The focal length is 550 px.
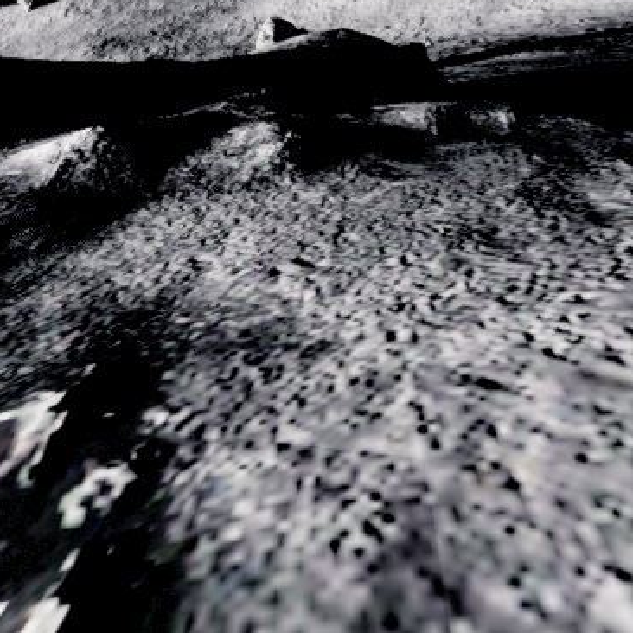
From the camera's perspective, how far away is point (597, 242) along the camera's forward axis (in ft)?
5.07

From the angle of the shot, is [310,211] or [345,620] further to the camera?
[310,211]

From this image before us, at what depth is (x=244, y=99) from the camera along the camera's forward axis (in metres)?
4.76

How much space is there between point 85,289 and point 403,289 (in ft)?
3.85

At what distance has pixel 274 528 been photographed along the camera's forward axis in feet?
3.15

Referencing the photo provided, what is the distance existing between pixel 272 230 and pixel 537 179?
1096mm

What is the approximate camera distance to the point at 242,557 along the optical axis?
0.92 meters

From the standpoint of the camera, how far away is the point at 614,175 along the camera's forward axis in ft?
6.65

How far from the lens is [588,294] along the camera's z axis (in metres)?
1.32

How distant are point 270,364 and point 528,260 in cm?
78

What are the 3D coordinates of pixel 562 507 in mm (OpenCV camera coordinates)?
(367, 275, 864)

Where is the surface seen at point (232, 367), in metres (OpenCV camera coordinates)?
(-0.20, 0.11, 1.41)

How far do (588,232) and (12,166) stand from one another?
128 inches

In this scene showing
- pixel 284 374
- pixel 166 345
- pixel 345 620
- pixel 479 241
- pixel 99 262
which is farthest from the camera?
pixel 99 262

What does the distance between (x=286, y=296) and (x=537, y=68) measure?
44.2 feet

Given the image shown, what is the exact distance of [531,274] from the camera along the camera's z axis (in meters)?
1.47

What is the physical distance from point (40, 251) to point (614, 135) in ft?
9.14

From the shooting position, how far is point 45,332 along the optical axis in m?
1.82

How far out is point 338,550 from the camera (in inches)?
35.2

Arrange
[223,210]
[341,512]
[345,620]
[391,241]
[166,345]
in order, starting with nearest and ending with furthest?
[345,620] → [341,512] → [166,345] → [391,241] → [223,210]

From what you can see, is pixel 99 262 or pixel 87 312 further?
pixel 99 262

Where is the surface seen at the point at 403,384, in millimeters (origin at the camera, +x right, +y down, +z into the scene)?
(186, 134, 1199)

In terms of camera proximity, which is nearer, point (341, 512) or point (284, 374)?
point (341, 512)
